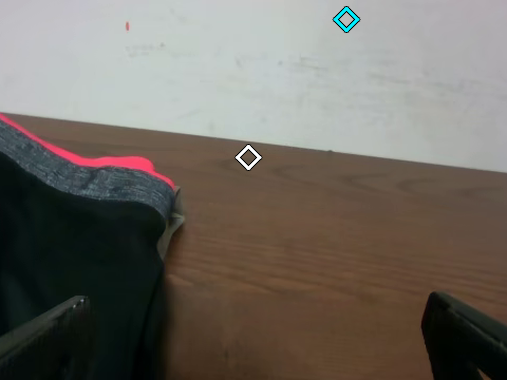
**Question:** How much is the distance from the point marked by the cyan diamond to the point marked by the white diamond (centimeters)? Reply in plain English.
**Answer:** I'd say 25.4 cm.

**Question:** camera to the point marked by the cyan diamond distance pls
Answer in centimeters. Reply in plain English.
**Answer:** 50.8 cm.

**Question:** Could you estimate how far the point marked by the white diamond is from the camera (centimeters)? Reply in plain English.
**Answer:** About 56.0 cm from the camera.

